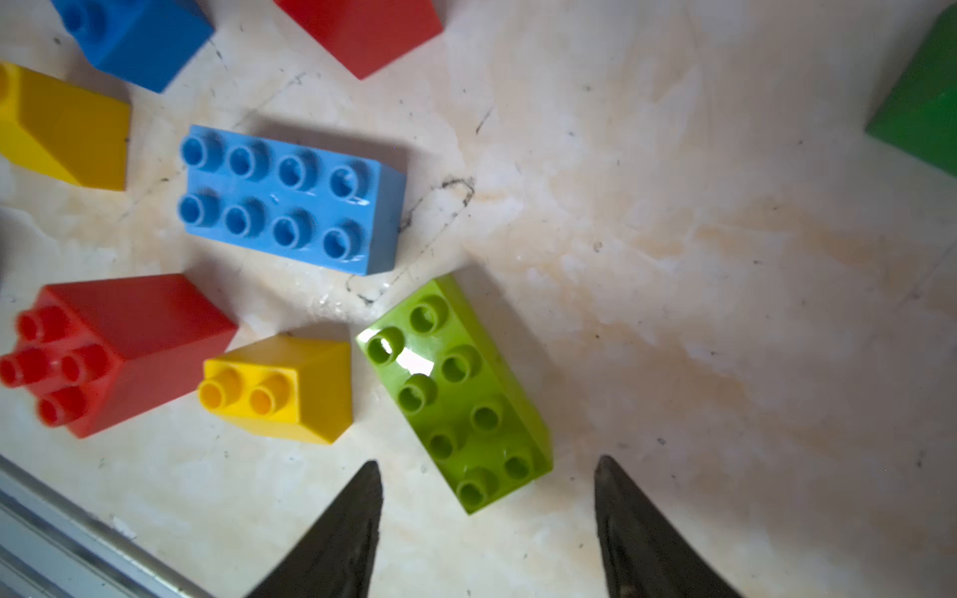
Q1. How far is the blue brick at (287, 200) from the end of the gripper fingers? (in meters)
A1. Approximately 0.097 meters.

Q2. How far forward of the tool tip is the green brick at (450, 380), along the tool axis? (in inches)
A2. 0.5 inches more.

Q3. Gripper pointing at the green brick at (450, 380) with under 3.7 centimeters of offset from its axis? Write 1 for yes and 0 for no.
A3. 1

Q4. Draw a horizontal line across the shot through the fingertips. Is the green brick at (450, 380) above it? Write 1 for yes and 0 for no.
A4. 1.

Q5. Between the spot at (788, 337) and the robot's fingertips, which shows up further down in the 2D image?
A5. The robot's fingertips are further down in the 2D image.

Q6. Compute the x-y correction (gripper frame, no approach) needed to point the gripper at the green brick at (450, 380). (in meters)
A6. It's 0.010 meters to the left and 0.024 meters up in the gripper's frame.

